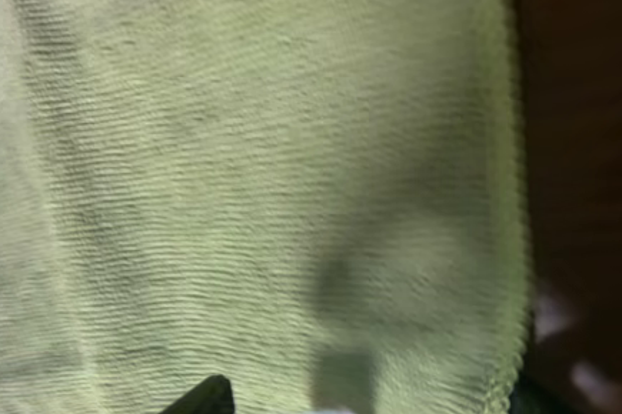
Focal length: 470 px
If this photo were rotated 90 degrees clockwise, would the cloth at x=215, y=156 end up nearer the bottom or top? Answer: top
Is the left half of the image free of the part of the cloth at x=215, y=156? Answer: no
